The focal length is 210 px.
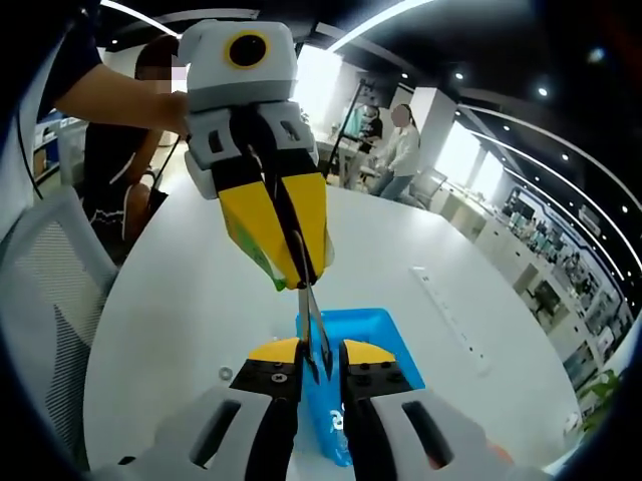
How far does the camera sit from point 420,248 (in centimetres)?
59.4

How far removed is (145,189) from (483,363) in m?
1.055

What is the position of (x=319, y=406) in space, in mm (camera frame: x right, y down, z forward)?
(-3, 150, 158)

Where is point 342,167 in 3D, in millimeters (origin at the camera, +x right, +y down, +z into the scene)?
(215, -864, 2247)

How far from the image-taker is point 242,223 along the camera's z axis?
8.3 centimetres

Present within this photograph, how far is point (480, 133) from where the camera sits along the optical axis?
341.9cm

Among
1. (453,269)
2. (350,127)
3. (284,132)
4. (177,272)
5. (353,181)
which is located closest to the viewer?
(284,132)

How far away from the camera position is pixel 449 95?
279.5 centimetres

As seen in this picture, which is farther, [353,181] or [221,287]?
[353,181]

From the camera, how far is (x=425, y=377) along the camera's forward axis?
0.787 ft

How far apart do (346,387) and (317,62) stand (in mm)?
4473

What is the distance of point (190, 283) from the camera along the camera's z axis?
0.257 m

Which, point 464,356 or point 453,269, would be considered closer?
point 464,356

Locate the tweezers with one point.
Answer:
[306, 319]

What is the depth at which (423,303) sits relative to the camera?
38.3 centimetres

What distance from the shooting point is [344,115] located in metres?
1.703

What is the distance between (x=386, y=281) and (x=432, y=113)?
414.0 cm

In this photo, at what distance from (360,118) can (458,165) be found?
11.674ft
